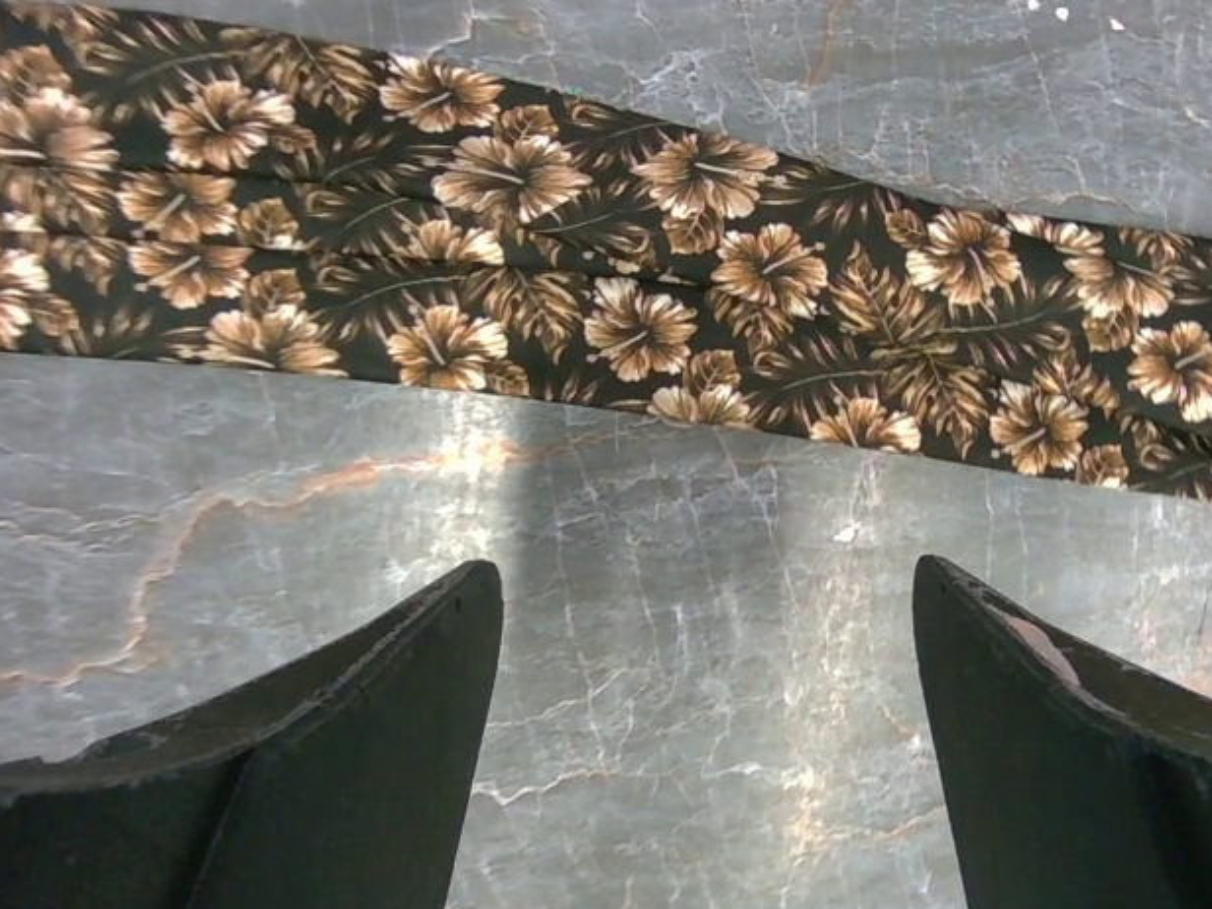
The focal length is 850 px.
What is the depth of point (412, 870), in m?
0.10
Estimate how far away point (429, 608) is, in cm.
11.5
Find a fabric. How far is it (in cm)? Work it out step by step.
Position in the image: (170, 187)
Edges: (682, 419), (717, 136)
Size in pixels = √((717 − 682)² + (419 − 136)²) = 285 px
Actual size ≈ 6.4 cm
Depth = focal length × actual size / size in pixels = 850 × 6.4 / 285 = 19.1 cm
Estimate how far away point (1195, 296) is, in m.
0.20
